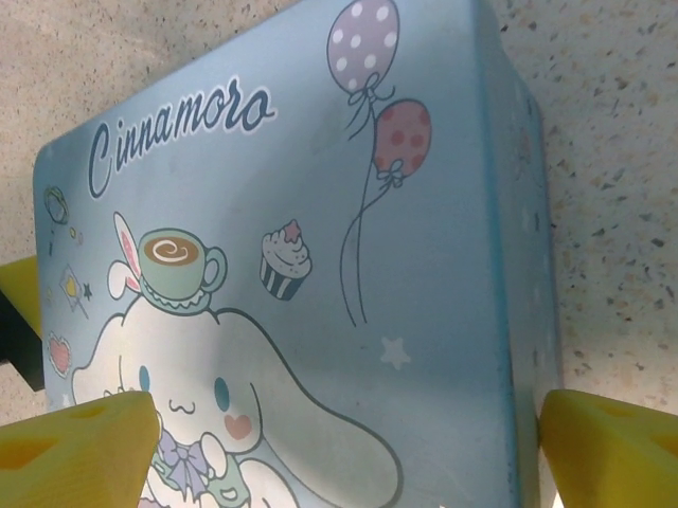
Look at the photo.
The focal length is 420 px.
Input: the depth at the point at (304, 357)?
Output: Approximately 8.5 cm.
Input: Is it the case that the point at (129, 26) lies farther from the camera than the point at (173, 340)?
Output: Yep.
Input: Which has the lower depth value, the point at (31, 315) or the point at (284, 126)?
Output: The point at (284, 126).
